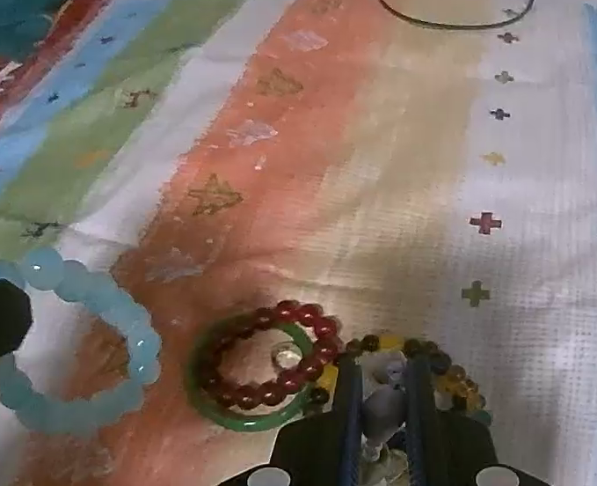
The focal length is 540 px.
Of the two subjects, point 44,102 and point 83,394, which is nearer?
point 83,394

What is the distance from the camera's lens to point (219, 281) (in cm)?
33.5

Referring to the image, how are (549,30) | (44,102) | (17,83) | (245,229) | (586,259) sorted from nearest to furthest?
(586,259), (245,229), (549,30), (44,102), (17,83)

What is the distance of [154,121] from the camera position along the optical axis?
0.46 meters

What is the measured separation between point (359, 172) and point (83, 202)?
216 millimetres

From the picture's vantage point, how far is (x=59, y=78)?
0.56m

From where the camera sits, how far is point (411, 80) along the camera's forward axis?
0.43m

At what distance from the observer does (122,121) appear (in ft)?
1.54

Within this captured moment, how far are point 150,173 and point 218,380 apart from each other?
0.19 m

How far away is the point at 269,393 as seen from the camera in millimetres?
281

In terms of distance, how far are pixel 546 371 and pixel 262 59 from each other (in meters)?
0.37

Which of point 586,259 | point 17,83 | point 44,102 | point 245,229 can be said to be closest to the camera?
point 586,259

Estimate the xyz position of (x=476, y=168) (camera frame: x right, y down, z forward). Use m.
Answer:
(0.121, -0.052, 0.354)

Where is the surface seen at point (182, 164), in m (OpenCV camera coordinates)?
(-0.091, -0.060, 0.410)

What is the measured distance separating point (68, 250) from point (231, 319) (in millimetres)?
148

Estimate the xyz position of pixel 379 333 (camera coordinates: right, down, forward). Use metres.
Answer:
(0.044, 0.049, 0.292)

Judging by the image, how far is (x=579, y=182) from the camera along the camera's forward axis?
0.33m

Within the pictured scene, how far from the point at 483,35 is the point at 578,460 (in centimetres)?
38.8

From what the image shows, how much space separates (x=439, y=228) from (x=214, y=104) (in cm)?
23.2

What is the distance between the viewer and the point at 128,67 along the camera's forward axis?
0.54 m

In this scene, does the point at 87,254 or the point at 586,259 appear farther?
the point at 87,254

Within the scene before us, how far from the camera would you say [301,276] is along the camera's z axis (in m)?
0.33
